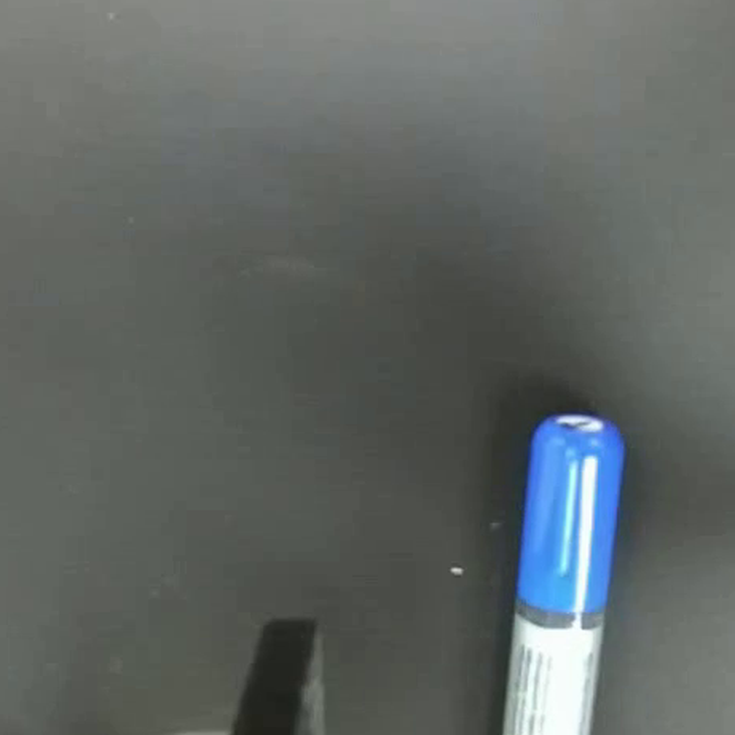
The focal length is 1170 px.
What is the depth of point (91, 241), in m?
0.229
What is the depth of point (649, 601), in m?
0.246
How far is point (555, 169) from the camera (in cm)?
21.6
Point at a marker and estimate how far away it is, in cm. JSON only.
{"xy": [576, 445], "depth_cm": 22.2}
